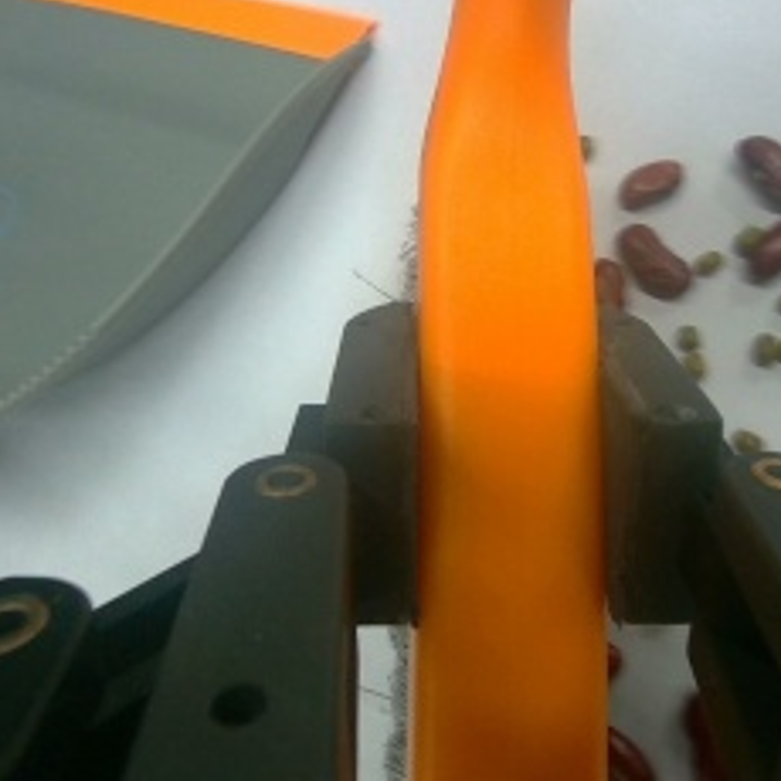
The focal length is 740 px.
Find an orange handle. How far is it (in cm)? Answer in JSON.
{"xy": [511, 684], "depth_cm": 8.0}
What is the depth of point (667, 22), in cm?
15.9
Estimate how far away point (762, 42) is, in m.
0.150
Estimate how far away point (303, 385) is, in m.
0.170
